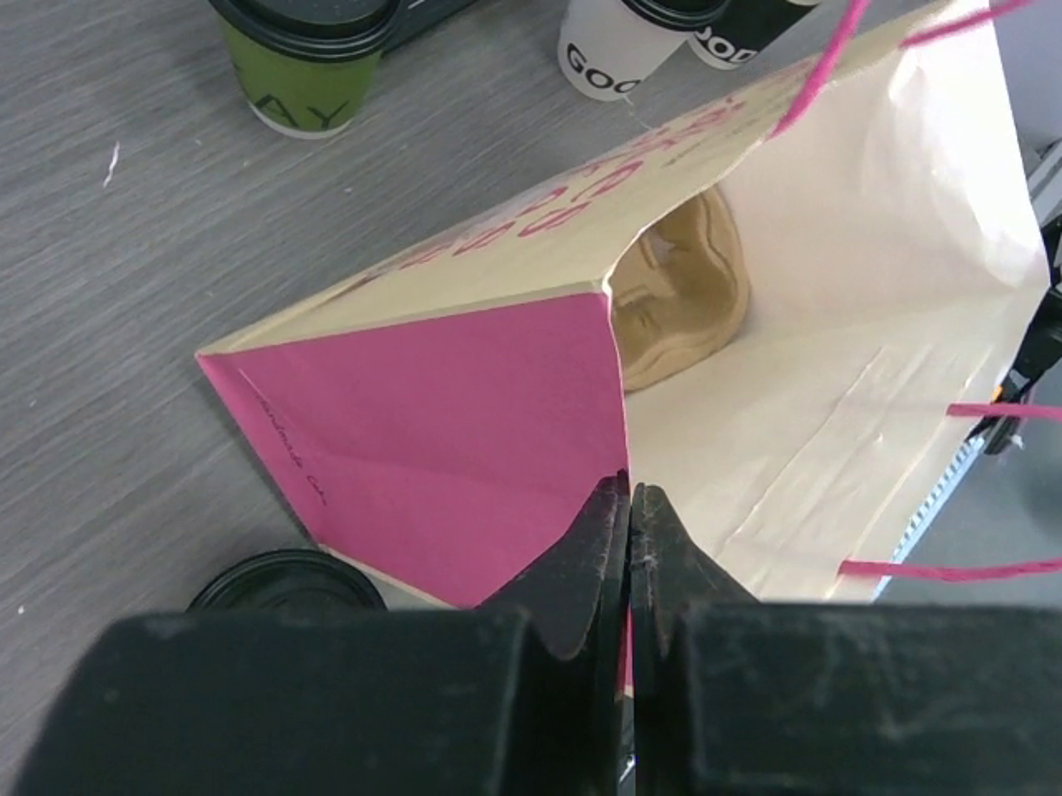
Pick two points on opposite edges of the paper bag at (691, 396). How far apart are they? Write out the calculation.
Actual span: about 33.5 cm
Edge pixels: (353, 561), (1036, 230)
Span in pixels = sqrt((1036 - 353)^2 + (561 - 230)^2) = 759 px
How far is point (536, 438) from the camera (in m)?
0.16
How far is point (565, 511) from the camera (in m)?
0.17
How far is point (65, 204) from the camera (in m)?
0.35
